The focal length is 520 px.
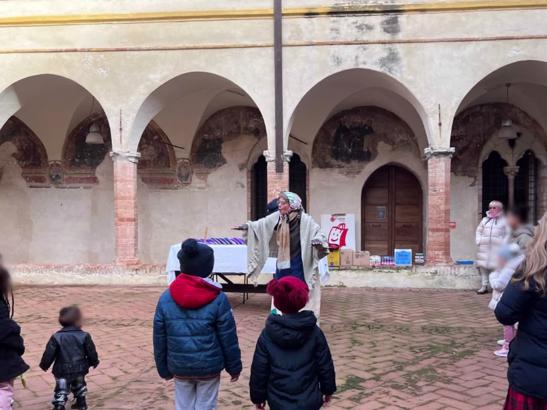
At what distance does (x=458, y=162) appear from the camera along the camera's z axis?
42.4ft

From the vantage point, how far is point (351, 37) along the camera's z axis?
9.90 metres

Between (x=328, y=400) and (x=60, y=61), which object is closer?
(x=328, y=400)

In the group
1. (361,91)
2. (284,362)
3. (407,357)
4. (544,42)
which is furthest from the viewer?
(361,91)

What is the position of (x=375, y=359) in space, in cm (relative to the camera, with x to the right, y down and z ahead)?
(103, 156, 518)

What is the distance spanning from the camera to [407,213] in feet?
44.7

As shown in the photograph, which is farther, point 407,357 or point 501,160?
point 501,160

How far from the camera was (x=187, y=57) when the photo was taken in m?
10.4

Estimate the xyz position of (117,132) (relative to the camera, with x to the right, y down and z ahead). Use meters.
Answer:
(-3.15, -1.46, 10.76)

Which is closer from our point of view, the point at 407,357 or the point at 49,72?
the point at 407,357

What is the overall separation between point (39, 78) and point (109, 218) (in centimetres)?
427

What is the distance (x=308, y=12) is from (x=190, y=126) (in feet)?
16.2

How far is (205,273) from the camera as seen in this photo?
9.82ft

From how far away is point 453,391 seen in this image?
4206 mm

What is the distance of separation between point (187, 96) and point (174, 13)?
280cm

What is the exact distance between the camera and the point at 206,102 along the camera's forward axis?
1310 centimetres

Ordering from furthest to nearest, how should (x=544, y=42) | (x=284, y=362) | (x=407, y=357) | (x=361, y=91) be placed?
(x=361, y=91) → (x=544, y=42) → (x=407, y=357) → (x=284, y=362)

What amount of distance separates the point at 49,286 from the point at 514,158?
36.1ft

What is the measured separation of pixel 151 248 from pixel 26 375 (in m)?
9.15

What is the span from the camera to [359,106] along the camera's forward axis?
43.8ft

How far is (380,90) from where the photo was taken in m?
12.2

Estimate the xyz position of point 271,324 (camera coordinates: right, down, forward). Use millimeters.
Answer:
(-7, 588, 2570)

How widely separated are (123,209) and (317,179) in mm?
5049
